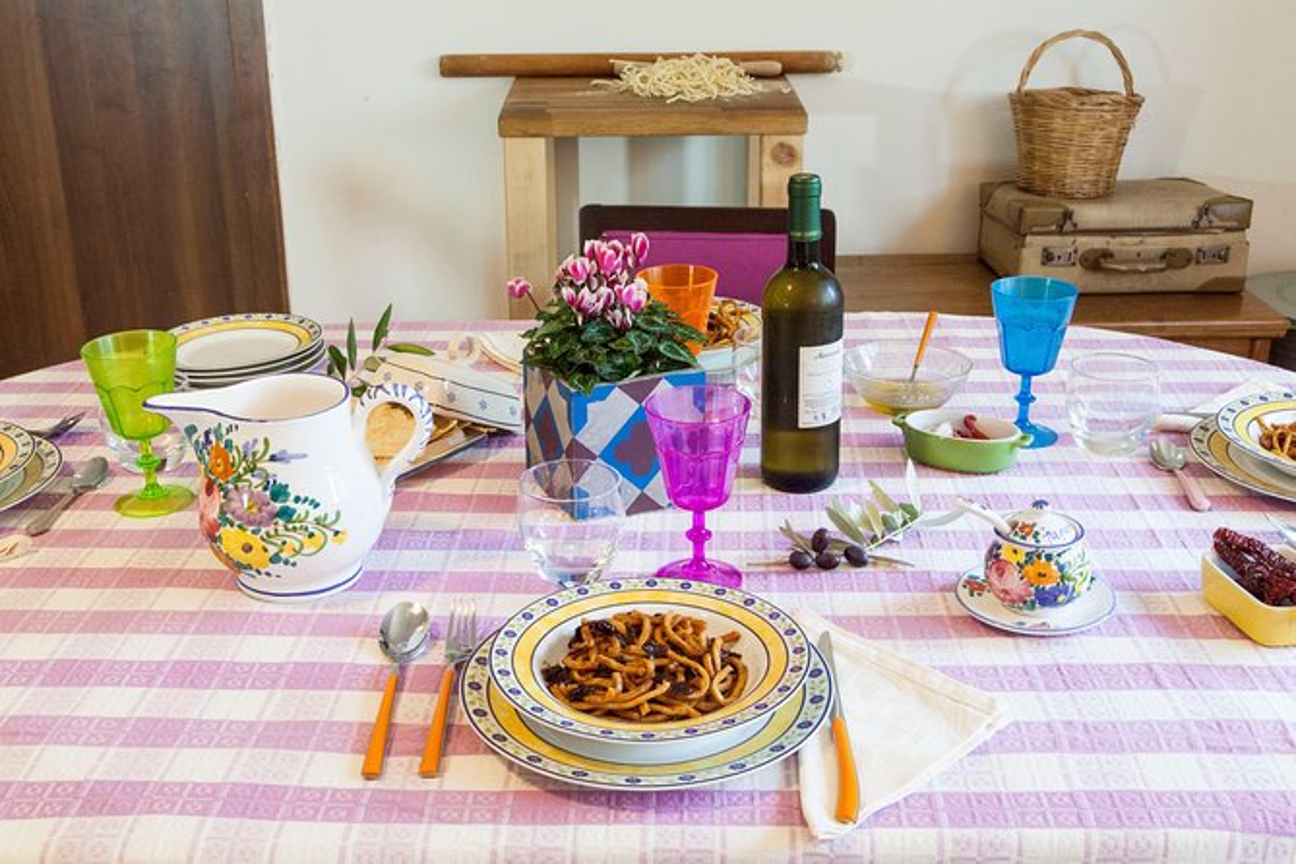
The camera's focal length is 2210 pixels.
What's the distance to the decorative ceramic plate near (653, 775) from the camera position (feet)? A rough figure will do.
5
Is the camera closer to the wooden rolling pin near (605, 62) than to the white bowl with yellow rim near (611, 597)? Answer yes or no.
no
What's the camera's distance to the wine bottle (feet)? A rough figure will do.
7
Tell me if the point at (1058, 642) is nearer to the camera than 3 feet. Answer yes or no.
no
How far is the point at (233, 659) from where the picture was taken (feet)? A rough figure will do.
6
